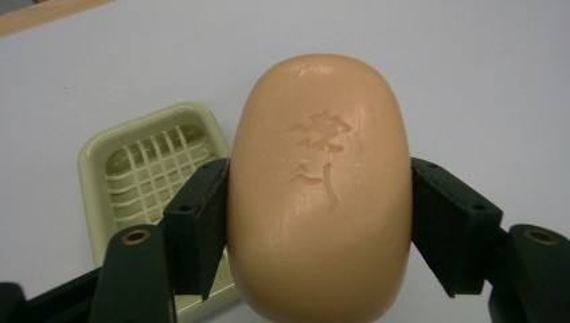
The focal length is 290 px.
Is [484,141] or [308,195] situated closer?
[308,195]

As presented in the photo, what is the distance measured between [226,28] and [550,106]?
279mm

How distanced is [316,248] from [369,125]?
37mm

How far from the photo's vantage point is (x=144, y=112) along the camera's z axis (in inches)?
8.91

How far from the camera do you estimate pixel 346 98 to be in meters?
0.09

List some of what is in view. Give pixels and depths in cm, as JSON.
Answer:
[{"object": "soap dish", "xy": [144, 171], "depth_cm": 18.6}]

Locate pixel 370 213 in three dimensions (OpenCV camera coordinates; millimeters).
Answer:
(22, 13, 75)

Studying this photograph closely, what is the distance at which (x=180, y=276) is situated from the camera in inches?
2.73

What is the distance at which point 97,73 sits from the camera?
24.4 cm

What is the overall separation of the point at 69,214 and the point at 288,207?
0.18 m

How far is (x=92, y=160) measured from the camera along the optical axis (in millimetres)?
173

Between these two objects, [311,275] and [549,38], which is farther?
[549,38]

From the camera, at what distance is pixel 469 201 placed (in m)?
0.07

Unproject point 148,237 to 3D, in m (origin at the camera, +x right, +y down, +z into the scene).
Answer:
(-0.031, 0.017, 0.066)

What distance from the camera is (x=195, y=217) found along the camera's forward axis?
0.218 ft

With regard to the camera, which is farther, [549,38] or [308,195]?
[549,38]

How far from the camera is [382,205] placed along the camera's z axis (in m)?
0.08

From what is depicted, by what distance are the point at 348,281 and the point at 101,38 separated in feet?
0.98
